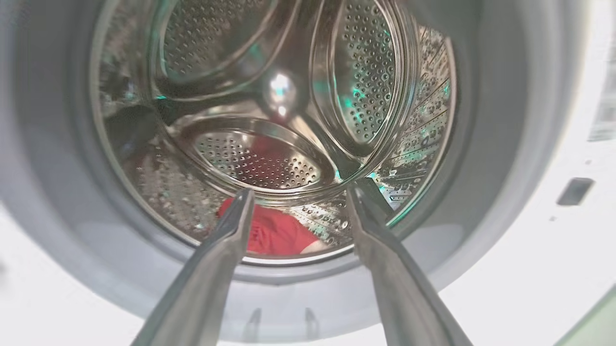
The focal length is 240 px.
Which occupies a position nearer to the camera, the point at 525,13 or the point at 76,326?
the point at 525,13

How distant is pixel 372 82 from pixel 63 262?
1.609 feet

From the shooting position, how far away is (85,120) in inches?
6.54

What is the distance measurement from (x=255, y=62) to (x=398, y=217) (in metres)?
0.390

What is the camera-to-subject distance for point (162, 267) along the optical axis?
20.7 centimetres

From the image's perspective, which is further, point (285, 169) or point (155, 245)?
point (285, 169)

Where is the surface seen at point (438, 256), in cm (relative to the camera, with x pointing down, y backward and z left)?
(7.5, -19.1, -10.7)

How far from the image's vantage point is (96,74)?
0.544ft

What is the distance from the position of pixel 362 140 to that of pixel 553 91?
389 millimetres

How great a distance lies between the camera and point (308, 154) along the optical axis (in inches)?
21.95

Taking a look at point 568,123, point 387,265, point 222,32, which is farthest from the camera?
point 222,32

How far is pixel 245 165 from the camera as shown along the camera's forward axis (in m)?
0.555

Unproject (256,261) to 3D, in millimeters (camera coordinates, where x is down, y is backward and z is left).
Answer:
(106, -263, 56)

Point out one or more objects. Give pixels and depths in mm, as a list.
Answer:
- drum [259,163]: 558 mm

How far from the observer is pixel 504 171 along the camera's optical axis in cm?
15.6

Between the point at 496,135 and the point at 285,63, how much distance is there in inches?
15.79

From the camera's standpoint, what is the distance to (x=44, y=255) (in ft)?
0.524

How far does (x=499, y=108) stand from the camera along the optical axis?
0.482 feet
